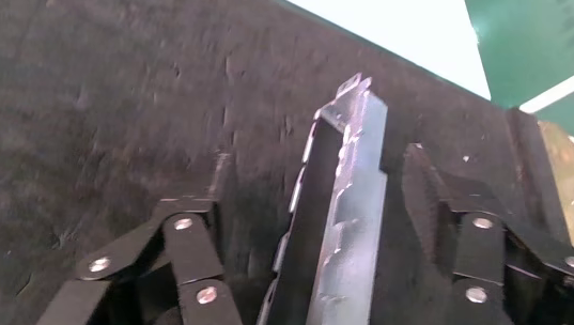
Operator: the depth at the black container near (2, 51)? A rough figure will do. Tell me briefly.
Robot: That's 14 centimeters.
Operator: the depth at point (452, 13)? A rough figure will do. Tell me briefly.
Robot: That's 56 centimeters.
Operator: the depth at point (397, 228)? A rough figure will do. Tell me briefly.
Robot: That's 20 centimeters.
